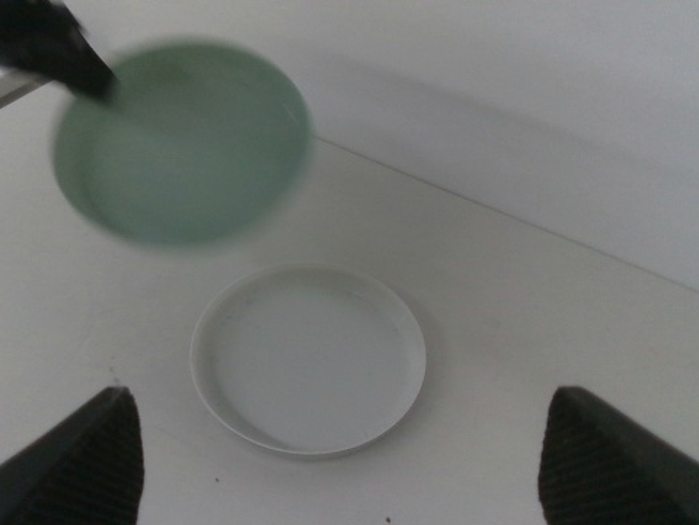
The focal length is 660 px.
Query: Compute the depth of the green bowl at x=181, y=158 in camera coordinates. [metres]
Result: 0.493
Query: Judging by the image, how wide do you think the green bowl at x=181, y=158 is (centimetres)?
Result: 18.4
